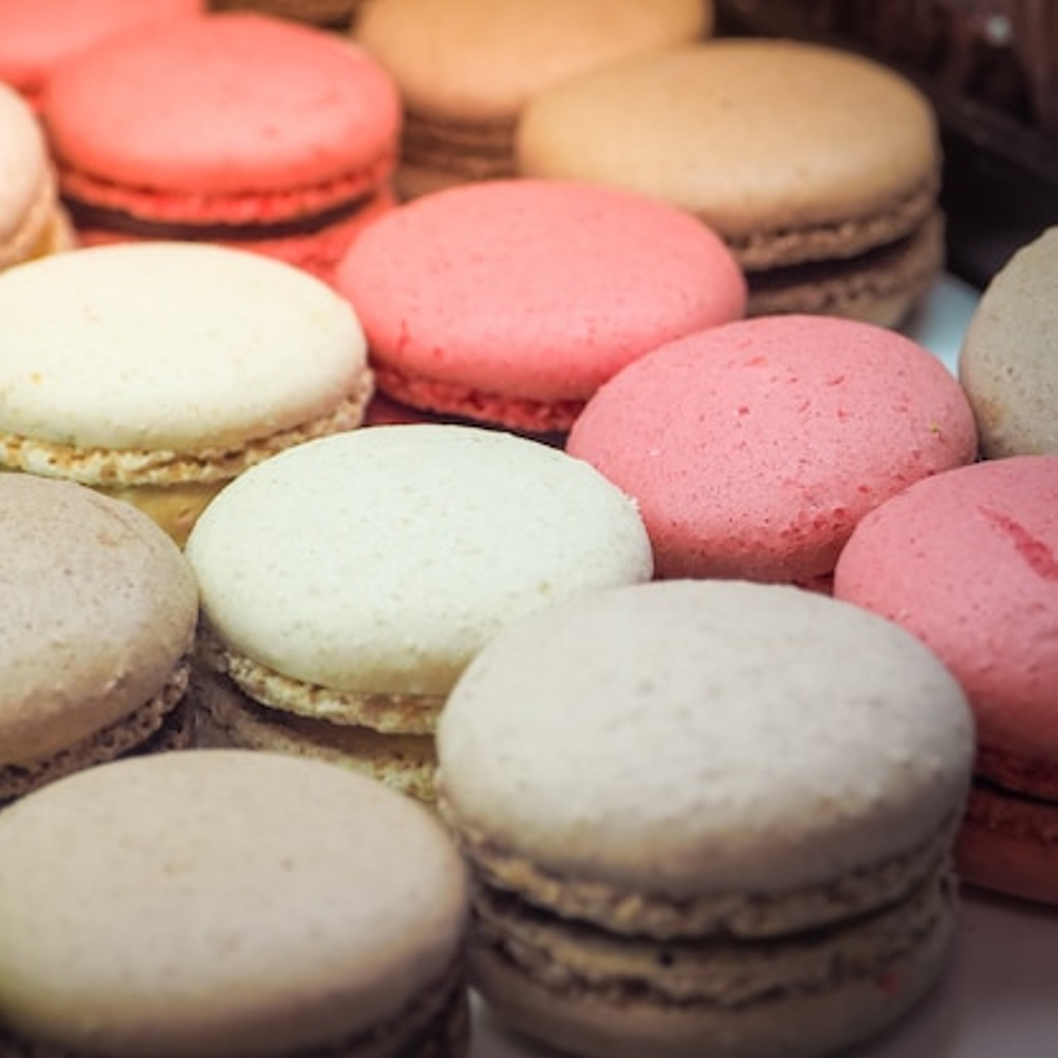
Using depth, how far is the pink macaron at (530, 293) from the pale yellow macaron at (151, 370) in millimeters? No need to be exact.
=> 47
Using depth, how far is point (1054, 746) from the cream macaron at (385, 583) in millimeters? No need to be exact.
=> 64
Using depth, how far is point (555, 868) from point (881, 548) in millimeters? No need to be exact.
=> 57
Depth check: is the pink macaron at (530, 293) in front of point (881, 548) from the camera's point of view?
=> no
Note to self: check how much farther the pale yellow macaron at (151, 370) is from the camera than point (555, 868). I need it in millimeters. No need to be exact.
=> 68
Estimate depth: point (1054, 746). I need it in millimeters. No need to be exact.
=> 283
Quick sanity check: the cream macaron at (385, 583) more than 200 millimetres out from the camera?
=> yes
